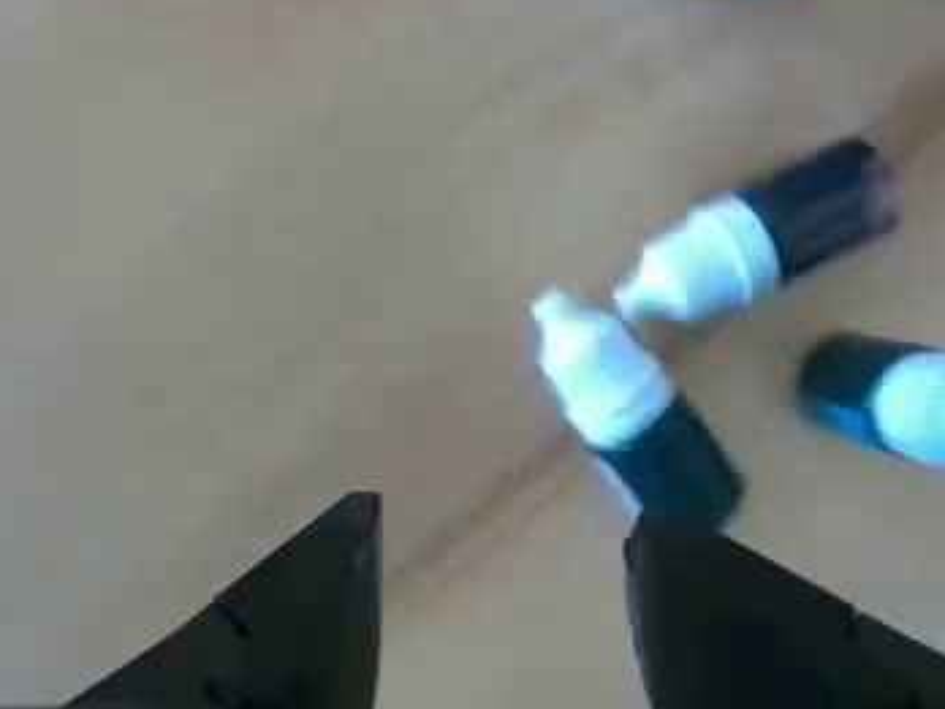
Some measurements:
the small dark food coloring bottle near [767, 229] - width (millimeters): 16
